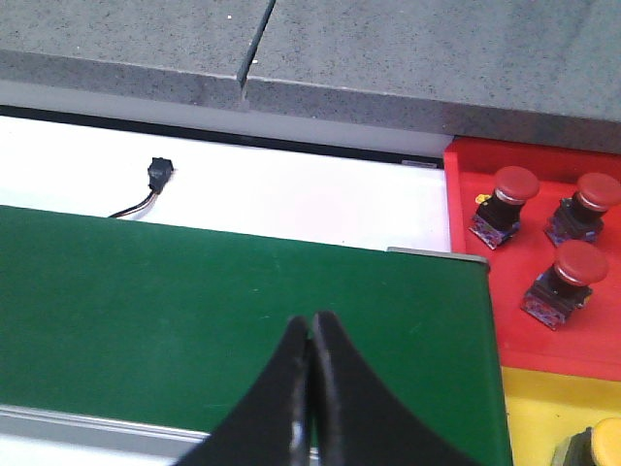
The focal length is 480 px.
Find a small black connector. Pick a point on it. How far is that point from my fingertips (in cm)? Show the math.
Where the fingertips would meet: pixel (319, 353), depth: about 11.7 cm
Small black connector: pixel (160, 169), depth: about 49.2 cm
Ahead = object depth - fingertip depth = 49.2 - 11.7 = 37.5 cm
Right of the fingertips: about -15.4 cm
Down from the fingertips: about -8.6 cm
Distance = sqrt(ahead^2 + right^2 + down^2) = sqrt(37.5^2 + (-15.4)^2 + (-8.6)^2) = 41.4 cm
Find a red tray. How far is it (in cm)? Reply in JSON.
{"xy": [583, 349], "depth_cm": 39.5}
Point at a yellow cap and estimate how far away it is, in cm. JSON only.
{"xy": [606, 432], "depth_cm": 24.3}
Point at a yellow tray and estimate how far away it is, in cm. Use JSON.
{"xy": [550, 407], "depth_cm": 36.6}
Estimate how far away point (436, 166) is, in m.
0.53
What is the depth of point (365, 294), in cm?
34.5
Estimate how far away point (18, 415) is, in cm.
29.1
